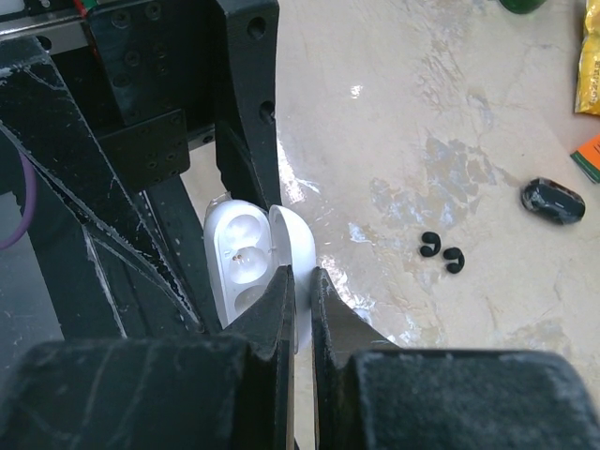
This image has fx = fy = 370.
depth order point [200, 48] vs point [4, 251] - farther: point [4, 251]
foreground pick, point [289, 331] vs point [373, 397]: point [373, 397]
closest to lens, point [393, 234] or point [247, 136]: point [247, 136]
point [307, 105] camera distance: 0.405 metres
